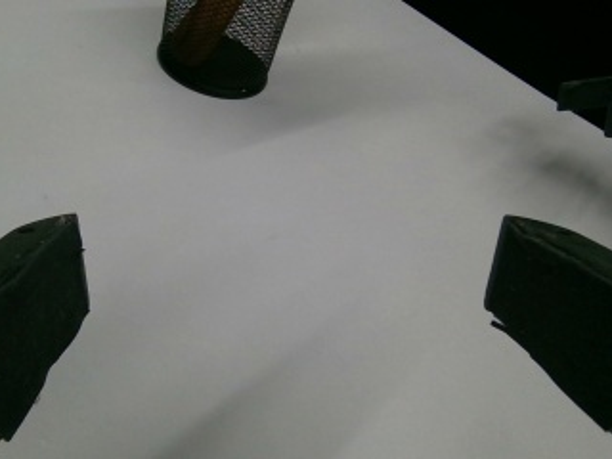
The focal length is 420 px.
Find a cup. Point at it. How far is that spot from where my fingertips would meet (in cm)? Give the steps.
Where the fingertips would meet: pixel (297, 237), depth: about 11.2 cm
Cup: pixel (224, 44), depth: about 26.4 cm
Ahead = object depth - fingertip depth = 26.4 - 11.2 = 15.2 cm
Right of the fingertips: about -3.3 cm
Down from the fingertips: about -12.0 cm
Total distance = sqrt(ahead^2 + right^2 + down^2) = sqrt(15.2^2 + (-3.3)^2 + (-12.0)^2) = 19.6 cm
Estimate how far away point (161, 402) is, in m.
0.151
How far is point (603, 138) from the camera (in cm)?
46.6
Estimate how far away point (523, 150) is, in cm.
38.3
